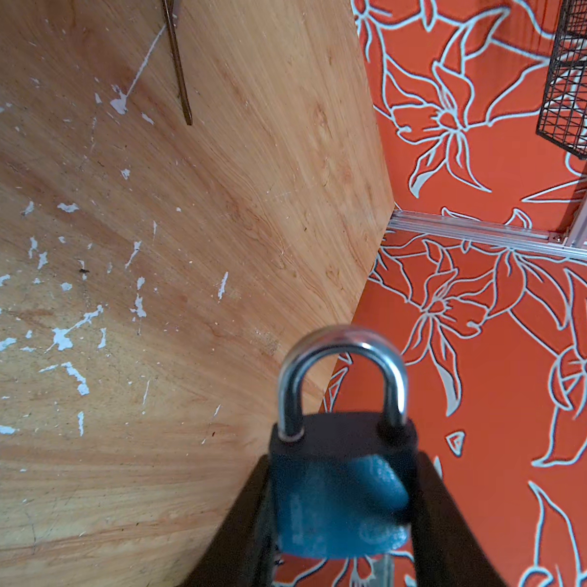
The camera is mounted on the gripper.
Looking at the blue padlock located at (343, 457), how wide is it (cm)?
3.7cm

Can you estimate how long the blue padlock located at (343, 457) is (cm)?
5.9cm

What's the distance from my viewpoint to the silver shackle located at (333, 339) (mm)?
74mm

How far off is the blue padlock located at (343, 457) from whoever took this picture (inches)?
3.1in

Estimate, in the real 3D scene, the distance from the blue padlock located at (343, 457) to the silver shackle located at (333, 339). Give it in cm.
2.8cm

